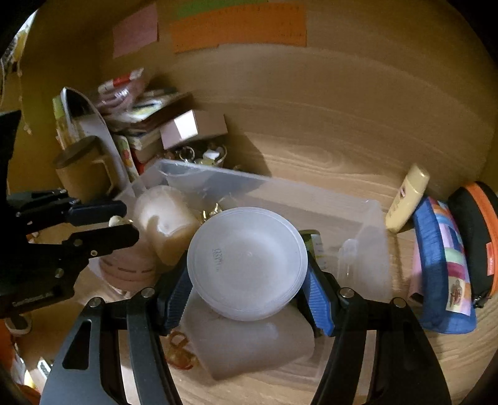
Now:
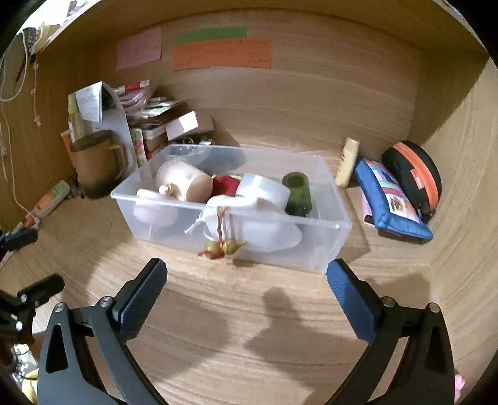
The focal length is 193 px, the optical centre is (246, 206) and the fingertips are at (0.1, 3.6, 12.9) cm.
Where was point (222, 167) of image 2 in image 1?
[230, 194]
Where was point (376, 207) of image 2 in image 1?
[431, 300]
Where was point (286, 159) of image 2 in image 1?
[320, 197]
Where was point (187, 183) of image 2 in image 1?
[164, 236]
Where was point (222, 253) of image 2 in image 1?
[189, 365]
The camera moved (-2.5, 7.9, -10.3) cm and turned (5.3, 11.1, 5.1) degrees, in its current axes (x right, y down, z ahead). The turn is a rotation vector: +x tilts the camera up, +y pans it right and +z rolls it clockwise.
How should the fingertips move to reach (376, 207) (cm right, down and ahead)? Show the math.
Same point in image 1: (431, 300)
Lens distortion: too large to triangulate
Estimated depth ≈ 22.6 cm
Right of the camera ≈ 18.4 cm
Down from the camera ≈ 0.2 cm
From the fingertips = (right, down, depth) - fingertips = (18.4, 0.2, 22.6) - (0.1, 3.6, 12.9) = (18.3, -3.4, 9.7) cm
Between the fingers? no
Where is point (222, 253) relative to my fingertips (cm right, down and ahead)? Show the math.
Same point in image 1: (189, 365)
Lens distortion: too large to triangulate
Estimated depth ≈ 18.2 cm
Right of the camera ≈ -2.3 cm
Down from the camera ≈ 4.6 cm
From the fingertips = (right, down, depth) - fingertips = (-2.3, 4.6, 18.2) - (0.1, 3.6, 12.9) = (-2.4, 1.0, 5.3) cm
Between the fingers? no
